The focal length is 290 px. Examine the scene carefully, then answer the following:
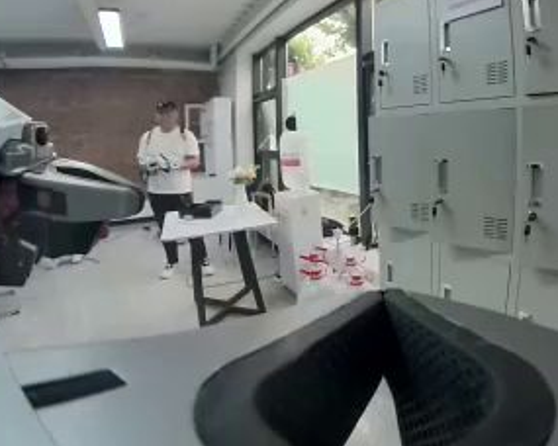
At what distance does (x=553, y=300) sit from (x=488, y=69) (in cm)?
68.3

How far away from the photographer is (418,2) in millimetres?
747

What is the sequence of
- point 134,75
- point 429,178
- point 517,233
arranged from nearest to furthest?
point 517,233 < point 429,178 < point 134,75

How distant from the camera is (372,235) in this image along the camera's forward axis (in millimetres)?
2322

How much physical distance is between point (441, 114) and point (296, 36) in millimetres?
3117

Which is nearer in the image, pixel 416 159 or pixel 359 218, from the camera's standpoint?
pixel 416 159

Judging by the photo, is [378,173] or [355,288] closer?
[378,173]

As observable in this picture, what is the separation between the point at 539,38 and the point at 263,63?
412.1 centimetres

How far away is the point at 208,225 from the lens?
2.143 metres

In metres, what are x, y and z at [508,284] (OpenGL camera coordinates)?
(0.638, -0.219, -0.705)

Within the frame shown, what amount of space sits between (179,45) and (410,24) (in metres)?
4.927

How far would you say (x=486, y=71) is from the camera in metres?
0.600

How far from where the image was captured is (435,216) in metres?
0.827

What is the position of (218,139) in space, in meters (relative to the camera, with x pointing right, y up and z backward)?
(-0.942, 1.200, -4.478)

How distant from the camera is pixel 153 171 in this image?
9.757 ft

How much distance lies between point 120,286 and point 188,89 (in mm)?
3357

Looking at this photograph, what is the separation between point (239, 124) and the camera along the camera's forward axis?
4.412 metres

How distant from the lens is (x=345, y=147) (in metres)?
2.657

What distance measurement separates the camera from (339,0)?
87.97 inches

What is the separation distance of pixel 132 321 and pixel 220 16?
3.576 meters

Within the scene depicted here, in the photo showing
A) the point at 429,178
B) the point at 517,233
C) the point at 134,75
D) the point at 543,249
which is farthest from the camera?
the point at 134,75

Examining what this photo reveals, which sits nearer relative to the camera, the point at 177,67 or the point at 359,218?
the point at 359,218

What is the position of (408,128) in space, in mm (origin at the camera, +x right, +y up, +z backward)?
(415, 306, -871)
